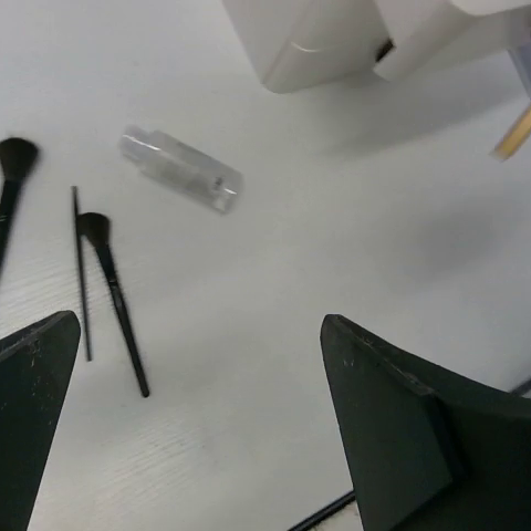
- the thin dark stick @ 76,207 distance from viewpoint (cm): 39.8
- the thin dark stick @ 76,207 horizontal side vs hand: left
